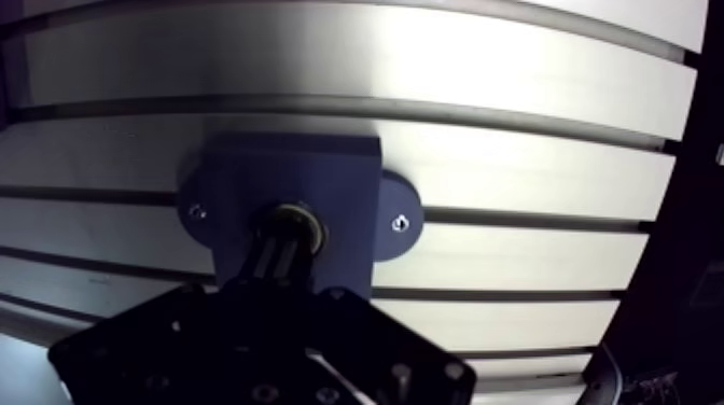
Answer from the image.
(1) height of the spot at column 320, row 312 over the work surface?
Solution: 0.079 m.
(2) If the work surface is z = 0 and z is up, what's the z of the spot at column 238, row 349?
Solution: 0.104 m.
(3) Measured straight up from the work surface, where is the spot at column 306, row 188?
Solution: 0.022 m.
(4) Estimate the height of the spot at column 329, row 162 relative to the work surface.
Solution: 0.022 m.
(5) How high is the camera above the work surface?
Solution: 0.174 m.
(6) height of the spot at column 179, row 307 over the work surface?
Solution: 0.083 m.
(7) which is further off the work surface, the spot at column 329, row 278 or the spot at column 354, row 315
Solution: The spot at column 354, row 315.
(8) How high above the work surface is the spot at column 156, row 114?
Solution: 0.000 m.
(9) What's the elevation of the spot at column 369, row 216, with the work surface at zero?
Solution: 0.023 m.
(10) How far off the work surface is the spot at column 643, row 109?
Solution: 0.000 m.
